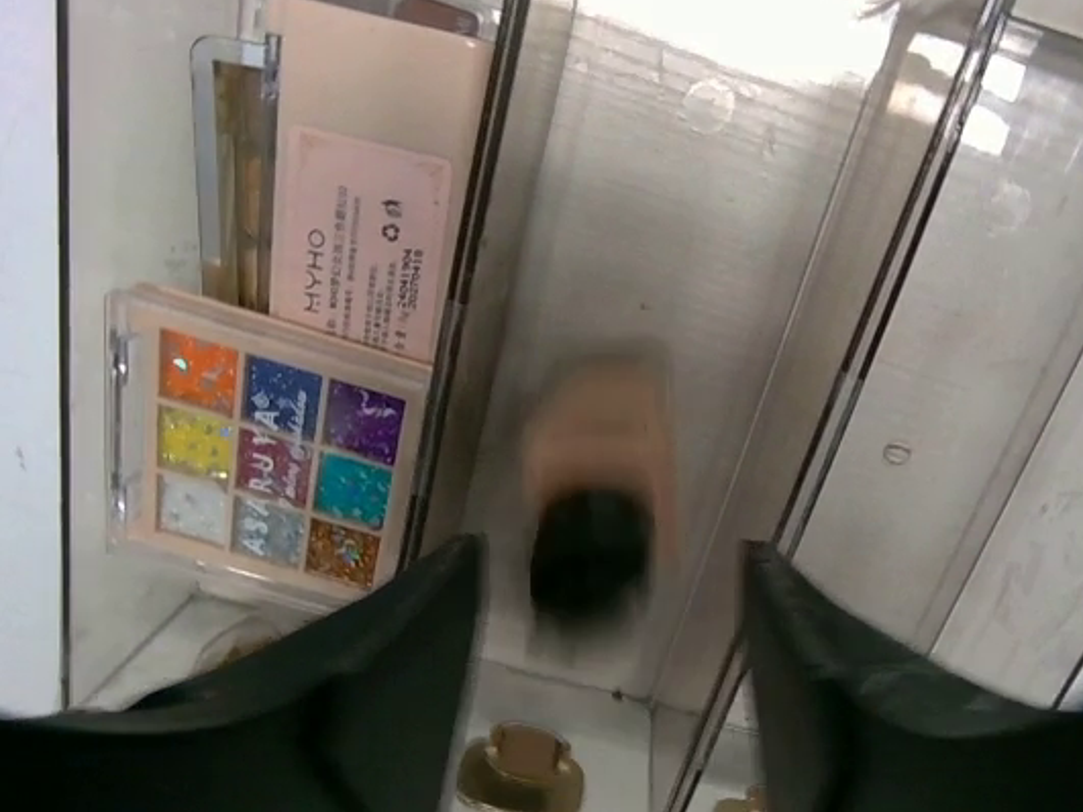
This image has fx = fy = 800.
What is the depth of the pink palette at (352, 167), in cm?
16.7
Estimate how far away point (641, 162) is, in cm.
20.3
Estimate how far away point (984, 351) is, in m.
0.219
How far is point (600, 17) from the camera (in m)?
0.190
